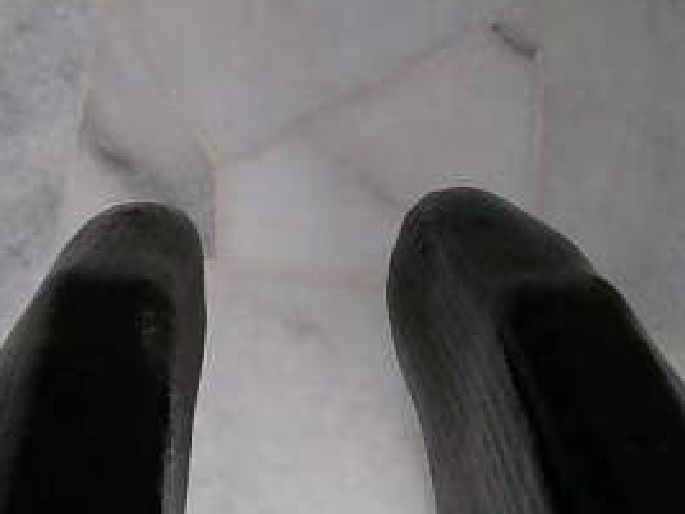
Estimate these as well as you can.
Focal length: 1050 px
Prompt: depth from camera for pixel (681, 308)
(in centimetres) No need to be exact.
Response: Pixel (681, 308) sits about 66 centimetres away.

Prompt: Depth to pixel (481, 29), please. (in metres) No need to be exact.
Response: The camera is 0.65 metres from pixel (481, 29).

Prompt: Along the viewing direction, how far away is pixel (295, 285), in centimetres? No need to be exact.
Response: Around 66 centimetres.

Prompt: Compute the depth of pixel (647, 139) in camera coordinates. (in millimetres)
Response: About 651 millimetres from the camera.

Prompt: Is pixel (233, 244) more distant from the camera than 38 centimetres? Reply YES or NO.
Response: YES

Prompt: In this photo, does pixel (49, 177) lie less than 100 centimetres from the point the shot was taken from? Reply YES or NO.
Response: YES

